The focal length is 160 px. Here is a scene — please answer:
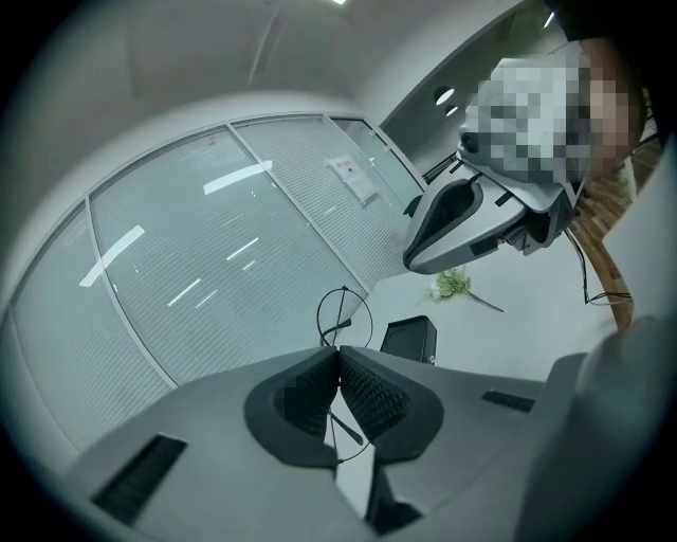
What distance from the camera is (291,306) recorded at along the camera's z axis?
0.828 metres

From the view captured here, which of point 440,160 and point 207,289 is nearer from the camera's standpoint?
point 207,289

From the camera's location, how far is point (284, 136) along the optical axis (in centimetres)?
111.8

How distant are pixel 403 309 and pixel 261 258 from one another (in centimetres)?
75.3

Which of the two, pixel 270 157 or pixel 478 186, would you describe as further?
pixel 270 157

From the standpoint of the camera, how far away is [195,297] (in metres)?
0.604

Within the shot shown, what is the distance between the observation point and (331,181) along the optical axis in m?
1.215

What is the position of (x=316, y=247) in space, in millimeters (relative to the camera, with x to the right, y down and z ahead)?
(-130, -140, 993)

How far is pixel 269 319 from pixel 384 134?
117.95 inches

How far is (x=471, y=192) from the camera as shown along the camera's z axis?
0.109m

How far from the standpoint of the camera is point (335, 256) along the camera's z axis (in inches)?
40.95

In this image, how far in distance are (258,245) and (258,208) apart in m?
0.241

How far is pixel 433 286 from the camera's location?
0.557 m

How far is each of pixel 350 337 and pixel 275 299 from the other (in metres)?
0.437

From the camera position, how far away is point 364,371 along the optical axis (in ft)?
0.263

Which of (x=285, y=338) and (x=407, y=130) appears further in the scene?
(x=407, y=130)

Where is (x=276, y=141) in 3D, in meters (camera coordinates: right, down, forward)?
(-0.500, -1.057, 1.065)
